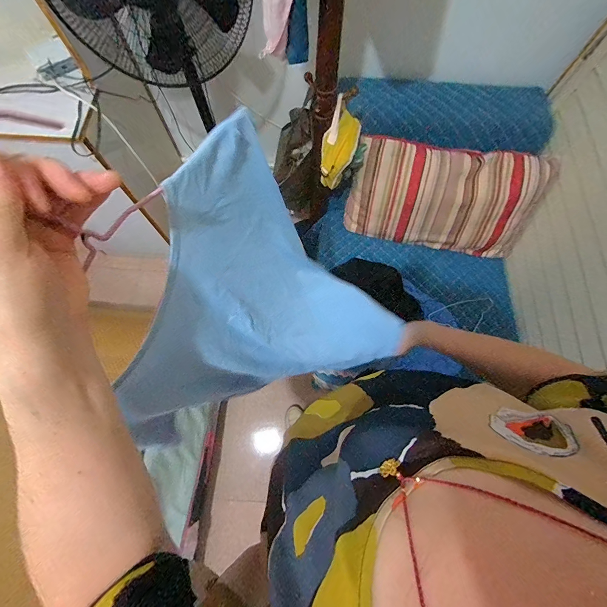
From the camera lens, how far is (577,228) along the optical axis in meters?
0.94

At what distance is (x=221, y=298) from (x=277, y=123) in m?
1.17

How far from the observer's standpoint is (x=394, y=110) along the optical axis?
104.1 centimetres

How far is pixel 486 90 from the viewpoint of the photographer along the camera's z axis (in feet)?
3.19

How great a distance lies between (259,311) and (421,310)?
778mm

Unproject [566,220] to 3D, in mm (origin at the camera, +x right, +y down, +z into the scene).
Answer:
(892, -280, 1016)

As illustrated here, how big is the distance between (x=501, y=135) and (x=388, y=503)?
1.25m

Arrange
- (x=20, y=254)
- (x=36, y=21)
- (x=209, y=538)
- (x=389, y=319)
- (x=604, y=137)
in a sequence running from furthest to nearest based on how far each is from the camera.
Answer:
1. (x=209, y=538)
2. (x=36, y=21)
3. (x=604, y=137)
4. (x=389, y=319)
5. (x=20, y=254)

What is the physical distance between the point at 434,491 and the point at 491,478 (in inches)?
1.35

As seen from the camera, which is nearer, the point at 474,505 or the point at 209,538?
the point at 474,505

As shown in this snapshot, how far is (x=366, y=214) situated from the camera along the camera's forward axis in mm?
1129

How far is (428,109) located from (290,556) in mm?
1233

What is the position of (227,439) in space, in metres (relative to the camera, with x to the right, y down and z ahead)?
(-0.340, 0.608, 1.336)

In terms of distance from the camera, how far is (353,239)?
118.9cm

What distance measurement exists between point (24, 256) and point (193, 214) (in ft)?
0.54

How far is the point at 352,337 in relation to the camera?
1.871 feet

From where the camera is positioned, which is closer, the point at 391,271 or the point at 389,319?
the point at 389,319

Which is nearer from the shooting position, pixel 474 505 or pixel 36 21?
pixel 474 505

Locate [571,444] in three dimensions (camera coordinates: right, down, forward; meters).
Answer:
(0.184, 0.097, 0.205)

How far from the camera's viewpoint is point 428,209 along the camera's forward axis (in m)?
1.08

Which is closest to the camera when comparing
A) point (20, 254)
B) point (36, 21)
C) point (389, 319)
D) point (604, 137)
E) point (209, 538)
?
point (20, 254)

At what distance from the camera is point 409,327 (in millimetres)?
556

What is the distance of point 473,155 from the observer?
3.203 ft
